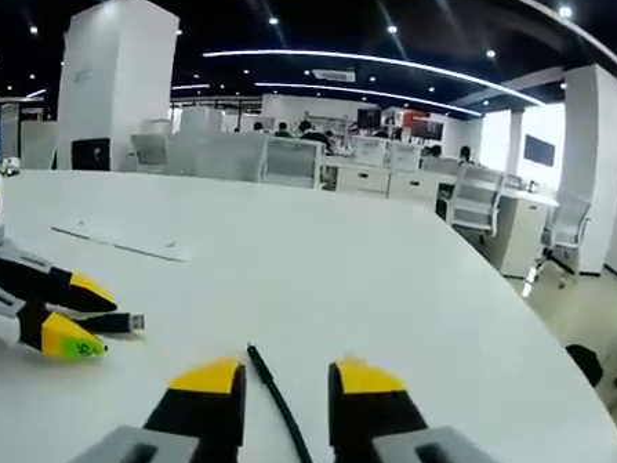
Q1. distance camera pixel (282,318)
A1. 254 millimeters

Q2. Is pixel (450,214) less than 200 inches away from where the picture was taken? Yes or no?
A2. Yes

